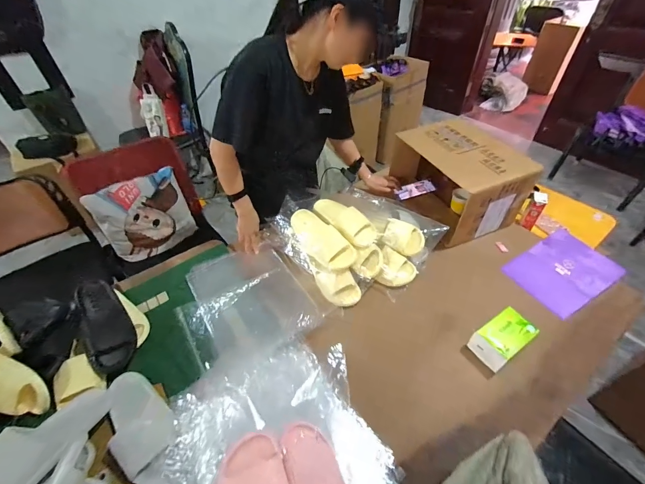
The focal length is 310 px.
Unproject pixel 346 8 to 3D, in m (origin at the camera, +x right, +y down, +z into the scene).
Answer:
(0.054, -0.534, 0.696)

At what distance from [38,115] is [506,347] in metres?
2.535

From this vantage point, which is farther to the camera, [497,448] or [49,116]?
[49,116]

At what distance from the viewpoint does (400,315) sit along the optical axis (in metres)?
0.874

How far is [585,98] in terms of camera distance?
2018 mm

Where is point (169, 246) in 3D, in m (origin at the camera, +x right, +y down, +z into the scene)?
(-0.677, 0.020, 1.353)

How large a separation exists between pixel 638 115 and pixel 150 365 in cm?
261.2

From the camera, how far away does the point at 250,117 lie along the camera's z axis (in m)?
0.858

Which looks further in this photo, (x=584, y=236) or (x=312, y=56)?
(x=584, y=236)

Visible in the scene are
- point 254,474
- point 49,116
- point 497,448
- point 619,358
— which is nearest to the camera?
point 254,474

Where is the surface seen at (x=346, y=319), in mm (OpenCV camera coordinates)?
(65, 215, 851)

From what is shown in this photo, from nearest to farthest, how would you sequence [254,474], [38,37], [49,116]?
[254,474] < [38,37] < [49,116]

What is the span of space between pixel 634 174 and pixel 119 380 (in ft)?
8.501

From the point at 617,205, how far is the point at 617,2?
1.176m

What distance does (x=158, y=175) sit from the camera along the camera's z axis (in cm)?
128.6

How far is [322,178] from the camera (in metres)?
1.516

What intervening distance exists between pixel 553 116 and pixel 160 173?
102.06 inches

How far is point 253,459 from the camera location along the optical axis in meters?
0.485

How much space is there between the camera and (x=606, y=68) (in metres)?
1.917

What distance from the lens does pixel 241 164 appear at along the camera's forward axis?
0.900 metres

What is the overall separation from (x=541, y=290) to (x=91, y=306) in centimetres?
125.0

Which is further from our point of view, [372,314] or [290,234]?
[290,234]

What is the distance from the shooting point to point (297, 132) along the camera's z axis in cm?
98.0
